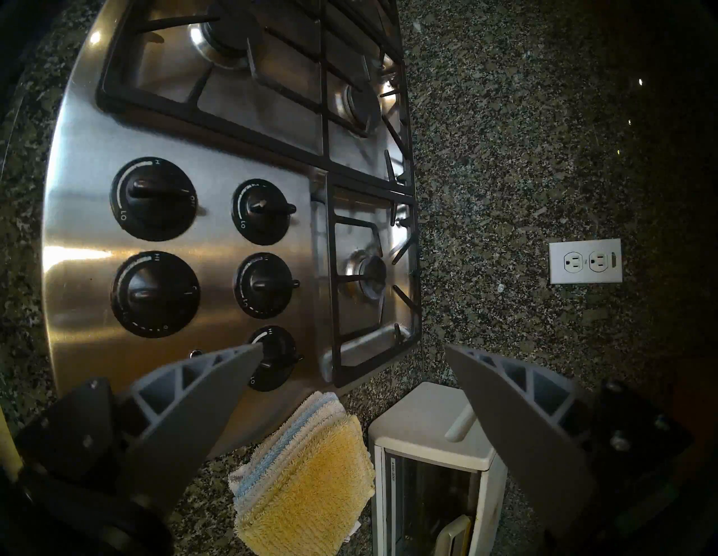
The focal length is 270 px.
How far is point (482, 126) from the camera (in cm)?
48.3
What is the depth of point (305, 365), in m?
0.319
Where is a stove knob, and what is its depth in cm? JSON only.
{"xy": [155, 288], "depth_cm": 19.6}
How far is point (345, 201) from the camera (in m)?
0.368
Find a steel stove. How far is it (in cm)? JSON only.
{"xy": [230, 201], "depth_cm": 25.3}
